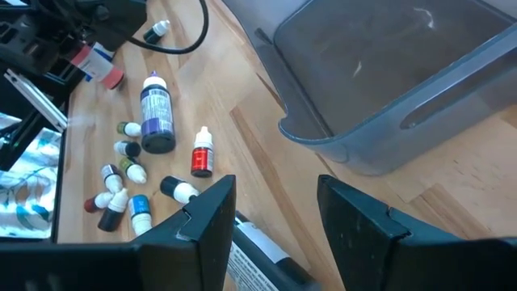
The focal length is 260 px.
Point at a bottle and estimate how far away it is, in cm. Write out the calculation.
Location: (158, 138)
Opposite edges: (141, 112), (171, 112)
Apparent size = 171 - 141 = 30 px
Physical size: about 3.1 cm
Distance from the camera = focal length * physical size / apparent size = 260 * 3.1 / 30 = 26.9 cm
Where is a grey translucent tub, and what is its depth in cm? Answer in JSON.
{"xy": [392, 71], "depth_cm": 17.8}
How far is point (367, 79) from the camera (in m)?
0.19
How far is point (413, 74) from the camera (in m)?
0.17
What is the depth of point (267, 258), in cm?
14.8
